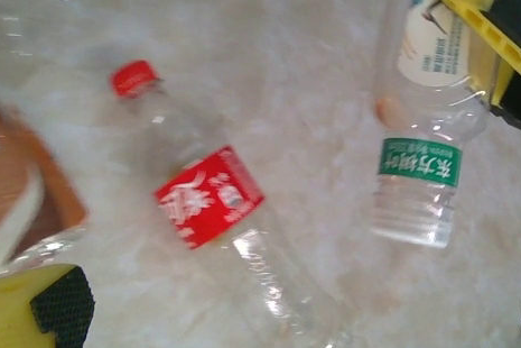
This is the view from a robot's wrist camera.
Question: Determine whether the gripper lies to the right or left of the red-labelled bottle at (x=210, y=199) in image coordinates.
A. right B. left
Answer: A

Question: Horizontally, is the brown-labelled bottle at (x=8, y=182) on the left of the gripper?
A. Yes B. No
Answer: A

